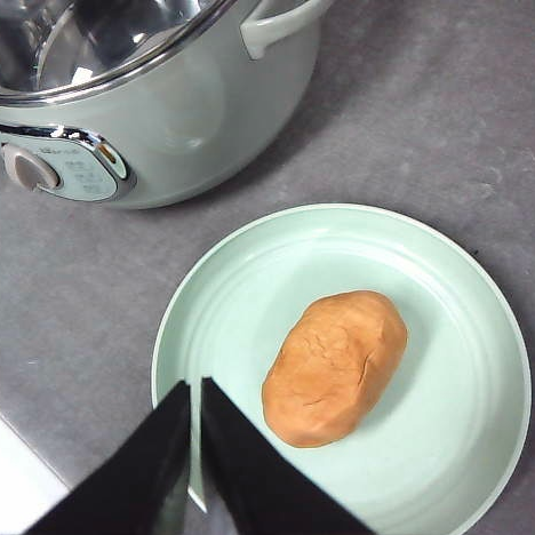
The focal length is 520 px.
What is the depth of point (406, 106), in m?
0.355
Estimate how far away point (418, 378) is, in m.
0.286
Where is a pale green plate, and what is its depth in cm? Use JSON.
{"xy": [458, 297], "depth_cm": 28.9}
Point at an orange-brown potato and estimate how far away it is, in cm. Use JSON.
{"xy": [333, 366], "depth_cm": 24.8}
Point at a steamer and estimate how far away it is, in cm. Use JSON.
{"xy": [128, 103], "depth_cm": 27.5}
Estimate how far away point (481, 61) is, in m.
0.350
